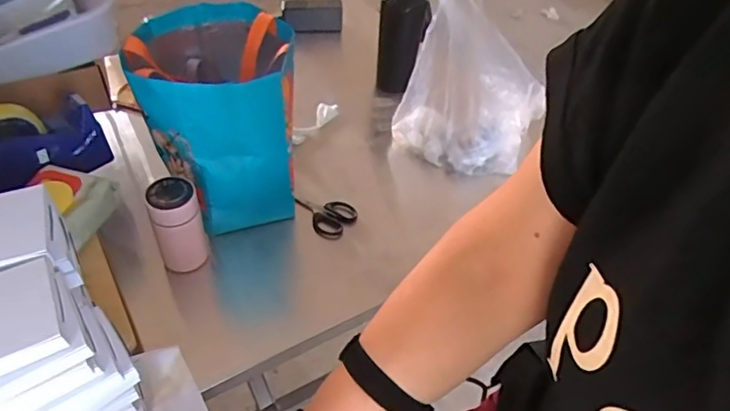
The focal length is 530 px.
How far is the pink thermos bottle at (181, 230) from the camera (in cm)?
71.6
